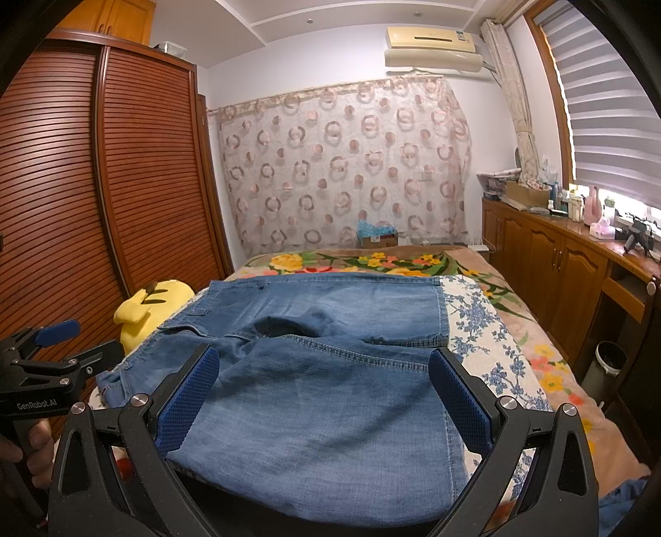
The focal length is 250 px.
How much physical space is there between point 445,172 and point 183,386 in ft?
7.568

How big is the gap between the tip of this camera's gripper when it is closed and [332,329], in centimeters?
22.8

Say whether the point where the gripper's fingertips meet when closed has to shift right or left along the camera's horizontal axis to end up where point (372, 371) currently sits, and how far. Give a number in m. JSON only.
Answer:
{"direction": "right", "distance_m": 0.057}

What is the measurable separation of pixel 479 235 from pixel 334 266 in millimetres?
1582

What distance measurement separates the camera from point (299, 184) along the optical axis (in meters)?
2.177

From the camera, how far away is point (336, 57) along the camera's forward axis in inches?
65.42

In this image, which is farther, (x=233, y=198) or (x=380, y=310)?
(x=233, y=198)

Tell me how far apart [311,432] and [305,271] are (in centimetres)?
121.8

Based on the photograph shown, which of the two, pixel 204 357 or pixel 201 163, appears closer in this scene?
pixel 204 357

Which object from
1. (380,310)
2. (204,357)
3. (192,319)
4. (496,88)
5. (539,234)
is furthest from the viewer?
(496,88)

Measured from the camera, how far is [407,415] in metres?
0.234

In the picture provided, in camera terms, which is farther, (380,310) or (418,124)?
(418,124)

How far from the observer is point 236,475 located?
0.546ft

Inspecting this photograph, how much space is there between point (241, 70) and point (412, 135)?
5.803ft

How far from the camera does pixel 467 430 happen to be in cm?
6.7

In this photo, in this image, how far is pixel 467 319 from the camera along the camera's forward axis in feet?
1.223

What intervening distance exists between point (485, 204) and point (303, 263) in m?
1.715

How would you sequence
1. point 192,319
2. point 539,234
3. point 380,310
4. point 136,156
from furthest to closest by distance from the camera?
point 539,234, point 136,156, point 192,319, point 380,310

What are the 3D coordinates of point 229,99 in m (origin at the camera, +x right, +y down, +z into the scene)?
(-0.912, -1.710, 1.943)

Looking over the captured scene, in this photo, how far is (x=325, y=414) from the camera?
0.248 metres

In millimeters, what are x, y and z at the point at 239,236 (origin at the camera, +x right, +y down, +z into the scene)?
(-842, -375, 2470)

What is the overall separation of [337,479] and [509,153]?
266.2 cm

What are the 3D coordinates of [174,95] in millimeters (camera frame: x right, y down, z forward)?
(-821, -991, 970)

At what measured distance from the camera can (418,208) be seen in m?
2.070

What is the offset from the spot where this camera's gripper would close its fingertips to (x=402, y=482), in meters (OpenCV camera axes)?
(0.069, 0.147, 0.031)

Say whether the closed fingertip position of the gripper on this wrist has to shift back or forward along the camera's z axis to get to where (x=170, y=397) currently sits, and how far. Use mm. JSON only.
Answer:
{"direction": "back", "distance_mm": 59}

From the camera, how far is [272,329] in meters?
0.356
